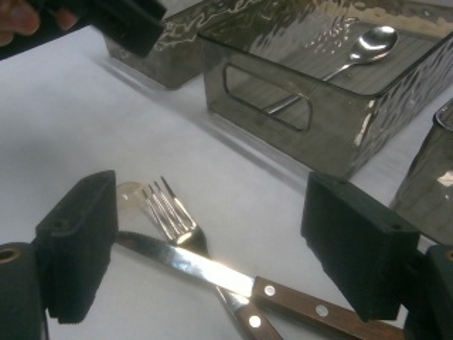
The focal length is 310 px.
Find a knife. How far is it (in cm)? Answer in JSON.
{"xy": [323, 315], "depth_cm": 15.8}
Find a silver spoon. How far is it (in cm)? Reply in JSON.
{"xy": [373, 46], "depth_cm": 31.2}
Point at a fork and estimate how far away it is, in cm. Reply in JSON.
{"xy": [181, 230], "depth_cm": 21.7}
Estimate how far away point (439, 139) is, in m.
0.152
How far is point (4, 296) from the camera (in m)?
0.054
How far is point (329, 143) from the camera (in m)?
0.209
